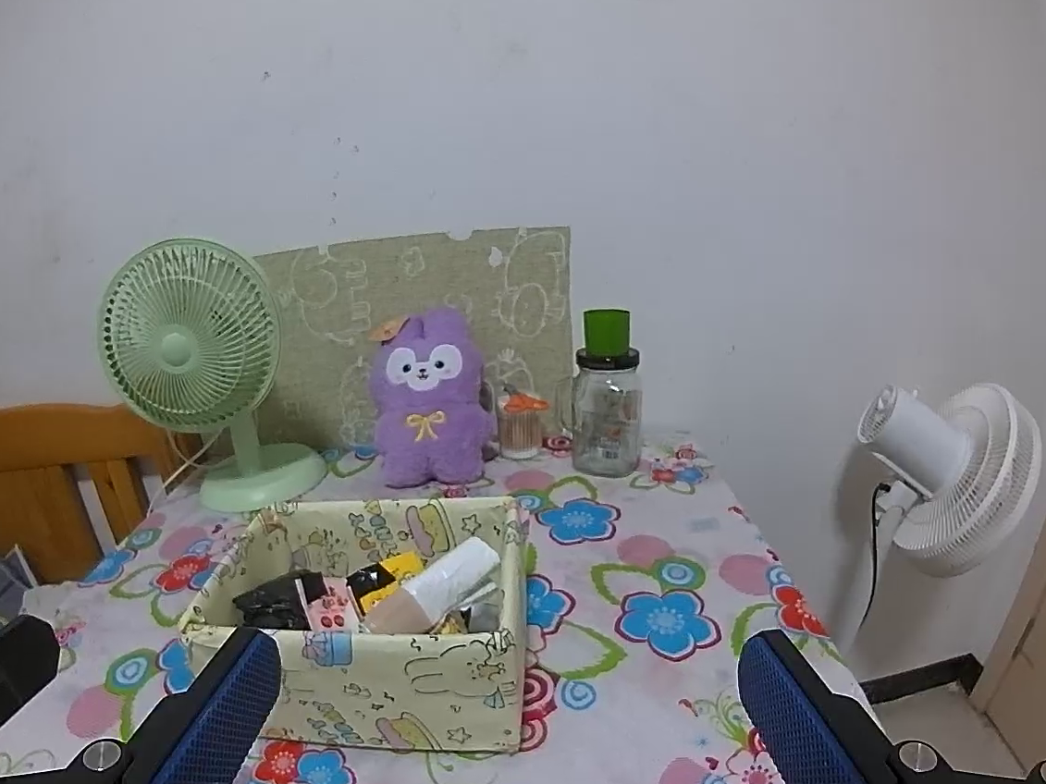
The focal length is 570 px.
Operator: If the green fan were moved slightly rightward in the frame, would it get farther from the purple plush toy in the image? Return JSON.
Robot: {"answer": "no"}
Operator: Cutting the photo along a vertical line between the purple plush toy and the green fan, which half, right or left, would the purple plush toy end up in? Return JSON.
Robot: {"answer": "right"}
